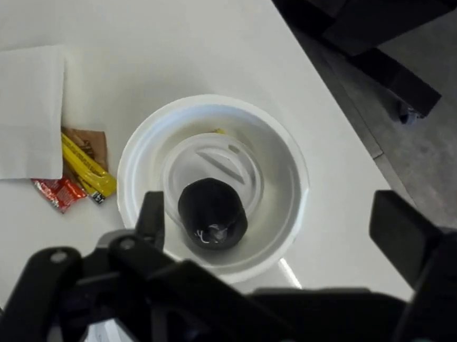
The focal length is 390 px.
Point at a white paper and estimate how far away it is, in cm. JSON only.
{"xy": [7, 82], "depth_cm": 35.9}
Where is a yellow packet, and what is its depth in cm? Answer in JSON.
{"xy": [94, 176], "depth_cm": 35.5}
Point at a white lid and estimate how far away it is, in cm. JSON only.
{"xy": [209, 155], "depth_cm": 34.9}
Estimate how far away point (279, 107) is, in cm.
34.7
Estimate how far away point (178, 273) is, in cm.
9.4
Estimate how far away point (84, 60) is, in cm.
35.9
